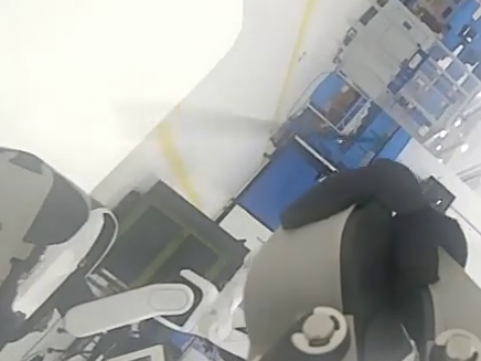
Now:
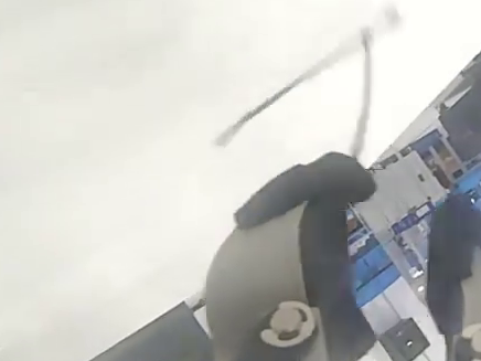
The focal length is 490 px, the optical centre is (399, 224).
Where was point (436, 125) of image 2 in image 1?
out of view
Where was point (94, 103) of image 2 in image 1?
out of view
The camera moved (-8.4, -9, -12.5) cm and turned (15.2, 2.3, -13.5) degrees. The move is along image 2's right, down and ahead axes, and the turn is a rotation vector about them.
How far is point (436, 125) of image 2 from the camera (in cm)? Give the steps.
In image 1: out of view, so can't triangulate
Estimated depth: about 605.6 cm
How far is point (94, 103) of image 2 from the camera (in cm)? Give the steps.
In image 1: out of view, so can't triangulate
Estimated depth: about 13.3 cm
